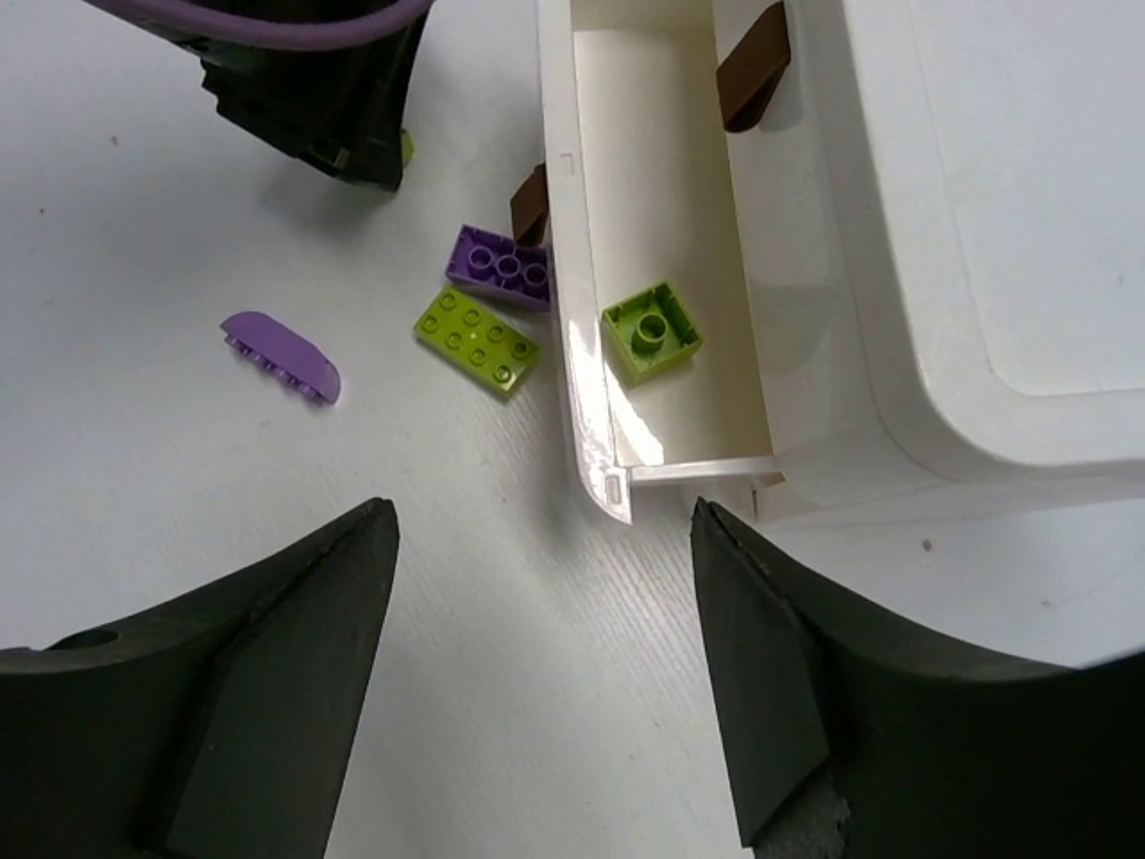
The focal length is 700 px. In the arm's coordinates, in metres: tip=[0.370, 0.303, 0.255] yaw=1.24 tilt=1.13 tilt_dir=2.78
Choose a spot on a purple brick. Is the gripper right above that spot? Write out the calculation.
Purple brick: at (491, 269)
Going straight down, the gripper lands at: (533, 574)
Offset right in the image ≈ -0.027 m
Offset up in the image ≈ 0.166 m
Image right, in the arm's axes = (cos(yaw), sin(yaw)) = (cos(1.24), sin(1.24)) = (0.325, 0.946)
Image up, in the arm's axes = (-sin(yaw), cos(yaw)) = (-0.946, 0.325)
Move = offset right × image right + offset up × image up = -0.027 × (0.325, 0.946) + 0.166 × (-0.946, 0.325) = (-0.166, 0.028) m
Goal = tip + move = (0.370, 0.303) + (-0.166, 0.028) = (0.204, 0.331) m
Length of the move = √((-0.166)² + 0.028²) = 0.168 m
Lined up (within 0.02 m)? 0.168 ≥ 0.02, so no
